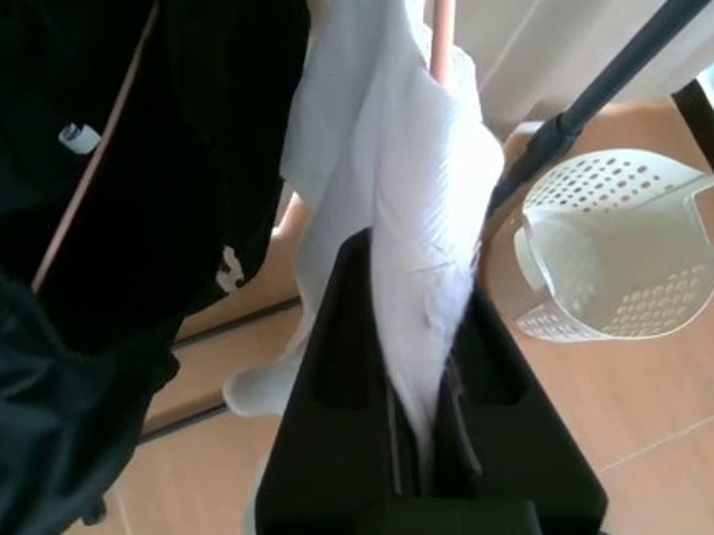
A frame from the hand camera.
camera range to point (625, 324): 1.1 metres
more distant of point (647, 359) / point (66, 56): point (647, 359)
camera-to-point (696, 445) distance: 1.2 metres
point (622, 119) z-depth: 1.4 metres
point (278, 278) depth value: 1.3 metres
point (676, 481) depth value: 1.2 metres
